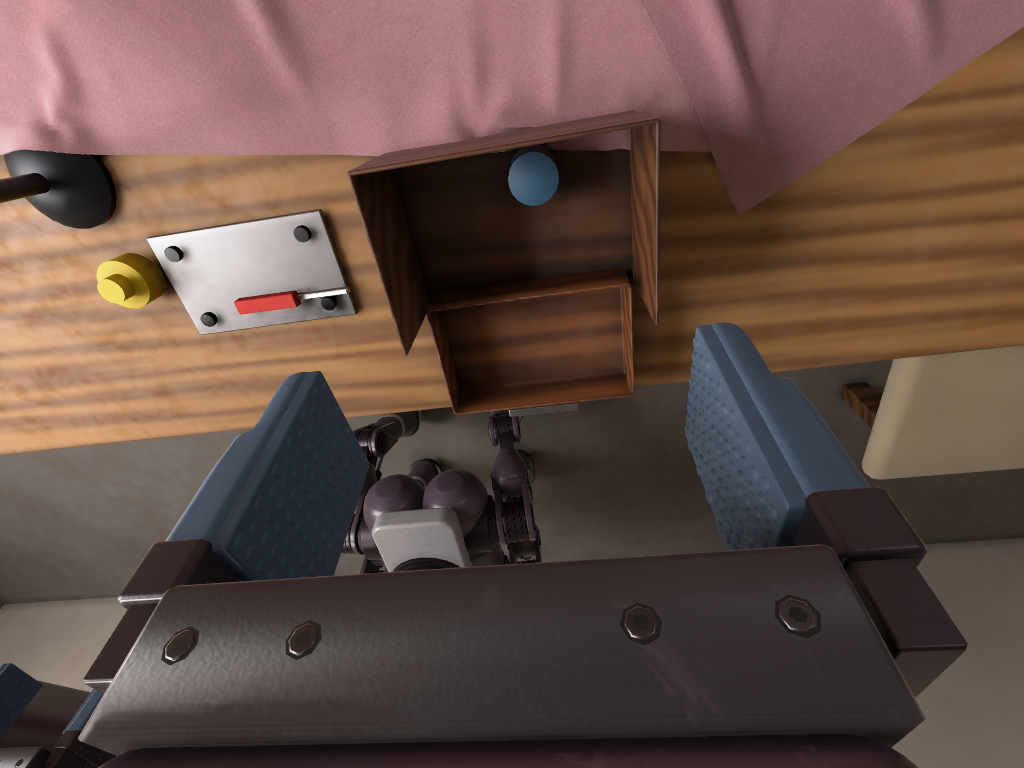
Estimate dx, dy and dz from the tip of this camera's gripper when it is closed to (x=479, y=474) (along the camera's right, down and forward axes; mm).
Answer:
(-118, 323, 1603)

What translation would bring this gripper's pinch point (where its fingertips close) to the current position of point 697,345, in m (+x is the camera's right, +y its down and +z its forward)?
(0.044, -0.014, -0.019)

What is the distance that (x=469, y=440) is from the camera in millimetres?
1650

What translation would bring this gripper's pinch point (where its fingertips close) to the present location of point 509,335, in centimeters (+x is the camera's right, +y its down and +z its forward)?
(-0.3, -6.8, 48.4)

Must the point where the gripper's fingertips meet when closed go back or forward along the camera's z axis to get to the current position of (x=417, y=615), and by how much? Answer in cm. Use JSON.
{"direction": "back", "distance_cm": 6.9}

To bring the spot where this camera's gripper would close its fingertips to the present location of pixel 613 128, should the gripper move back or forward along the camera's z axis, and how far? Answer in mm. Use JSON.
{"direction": "forward", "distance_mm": 246}

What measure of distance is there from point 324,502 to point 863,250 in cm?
64.8

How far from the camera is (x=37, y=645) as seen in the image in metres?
2.085

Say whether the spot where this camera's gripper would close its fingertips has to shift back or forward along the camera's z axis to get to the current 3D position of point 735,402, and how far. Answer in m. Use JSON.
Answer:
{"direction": "back", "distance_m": 0.039}

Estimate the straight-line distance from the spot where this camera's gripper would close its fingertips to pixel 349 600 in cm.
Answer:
7.3

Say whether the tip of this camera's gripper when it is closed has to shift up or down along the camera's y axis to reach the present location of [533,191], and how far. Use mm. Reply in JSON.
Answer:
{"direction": "up", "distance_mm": 195}

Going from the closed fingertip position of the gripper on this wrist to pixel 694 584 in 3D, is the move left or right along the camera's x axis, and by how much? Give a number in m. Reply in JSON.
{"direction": "right", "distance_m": 0.023}

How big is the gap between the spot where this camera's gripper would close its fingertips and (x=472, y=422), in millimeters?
1488

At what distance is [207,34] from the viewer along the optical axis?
46.2 cm

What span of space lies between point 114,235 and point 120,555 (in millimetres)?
2145

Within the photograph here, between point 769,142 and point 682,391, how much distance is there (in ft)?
3.571

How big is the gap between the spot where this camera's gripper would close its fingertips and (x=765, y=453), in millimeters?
66

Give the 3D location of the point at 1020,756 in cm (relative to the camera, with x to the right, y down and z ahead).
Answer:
(137.2, 100.5, 128.8)

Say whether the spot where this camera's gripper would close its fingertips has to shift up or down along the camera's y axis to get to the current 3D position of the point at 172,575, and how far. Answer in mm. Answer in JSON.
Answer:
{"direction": "down", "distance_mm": 27}

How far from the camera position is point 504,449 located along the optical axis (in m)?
1.193
